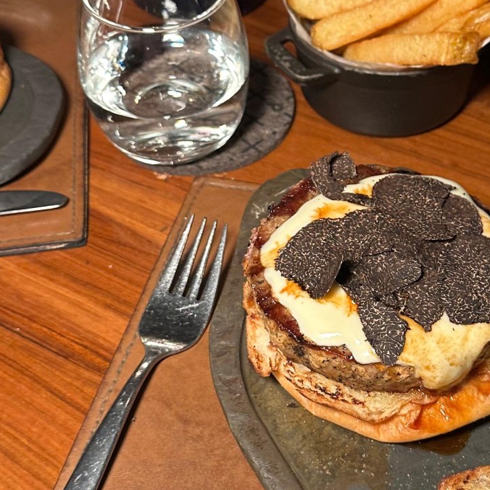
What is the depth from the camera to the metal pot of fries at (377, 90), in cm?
44.5
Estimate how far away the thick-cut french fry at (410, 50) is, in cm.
40.9
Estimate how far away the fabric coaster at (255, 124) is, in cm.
47.6
